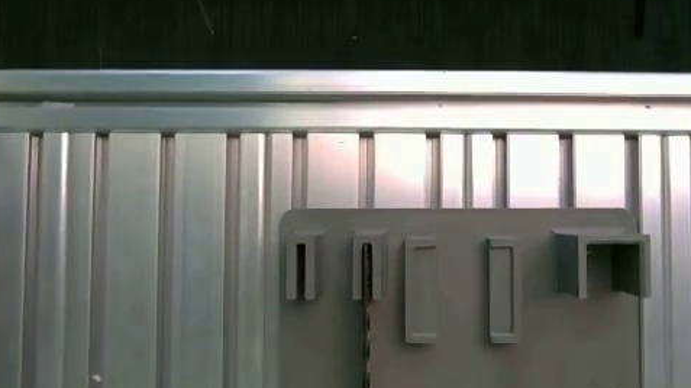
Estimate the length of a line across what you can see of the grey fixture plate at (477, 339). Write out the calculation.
Real size ~ 20.7 cm
Edges: (282, 372), (639, 370)
Apparent size = sqrt((639 - 282)**2 + (372 - 370)**2) = 357 px
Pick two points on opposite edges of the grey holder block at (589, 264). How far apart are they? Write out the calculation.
Real size ~ 4.9 cm
Edges: (557, 264), (649, 264)
Apparent size = 649 - 557 = 92 px
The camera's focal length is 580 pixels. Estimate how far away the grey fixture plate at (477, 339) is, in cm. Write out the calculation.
Distance from the camera = focal length * real size / apparent size = 580 * 20.7 / 357 = 33.6 cm
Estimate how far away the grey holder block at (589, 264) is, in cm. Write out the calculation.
Distance from the camera = focal length * real size / apparent size = 580 * 4.9 / 92 = 30.9 cm
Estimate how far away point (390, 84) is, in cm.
34.2
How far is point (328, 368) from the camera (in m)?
0.33
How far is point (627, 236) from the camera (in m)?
0.30
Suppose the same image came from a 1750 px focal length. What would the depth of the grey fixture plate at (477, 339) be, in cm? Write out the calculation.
Distance from the camera = focal length * real size / apparent size = 1750 * 20.7 / 357 = 101.5 cm
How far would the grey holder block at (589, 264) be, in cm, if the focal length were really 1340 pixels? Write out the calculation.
Distance from the camera = focal length * real size / apparent size = 1340 * 4.9 / 92 = 71.4 cm
